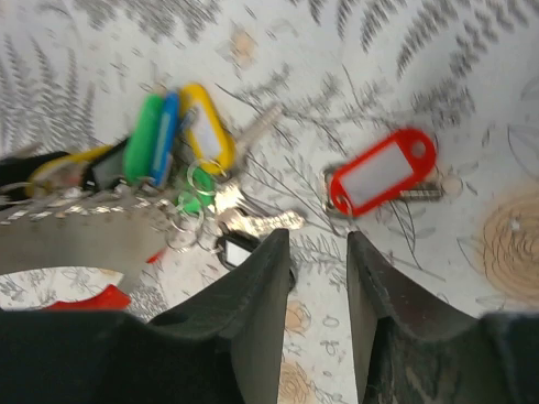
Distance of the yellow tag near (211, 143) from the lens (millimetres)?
Looks like 214 mm.
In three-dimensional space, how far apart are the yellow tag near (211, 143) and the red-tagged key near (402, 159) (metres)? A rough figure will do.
Just about 0.10 m.
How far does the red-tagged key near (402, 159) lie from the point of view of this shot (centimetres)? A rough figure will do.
Estimated at 17 cm.
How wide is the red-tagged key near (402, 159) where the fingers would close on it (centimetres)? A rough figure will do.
Close to 2 cm.
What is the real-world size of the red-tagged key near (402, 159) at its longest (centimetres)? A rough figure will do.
around 5 cm
